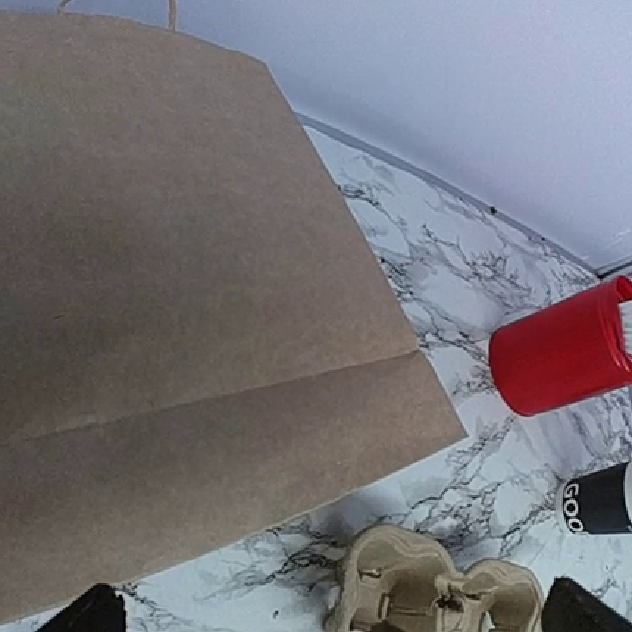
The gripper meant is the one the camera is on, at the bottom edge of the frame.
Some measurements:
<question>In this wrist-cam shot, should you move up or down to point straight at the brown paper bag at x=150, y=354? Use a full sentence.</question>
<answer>In the wrist camera image, pointing straight at the brown paper bag requires the gripper to move up.</answer>
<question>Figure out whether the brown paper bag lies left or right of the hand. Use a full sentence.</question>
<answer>To grasp the brown paper bag, the jaws have to slide left.</answer>
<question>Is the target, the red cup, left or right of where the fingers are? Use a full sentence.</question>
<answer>To center on the red cup, the arm must translate right.</answer>
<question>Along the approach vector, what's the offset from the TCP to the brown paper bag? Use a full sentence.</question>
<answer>The axial distance from the jaws to the brown paper bag is 103 millimeters.</answer>
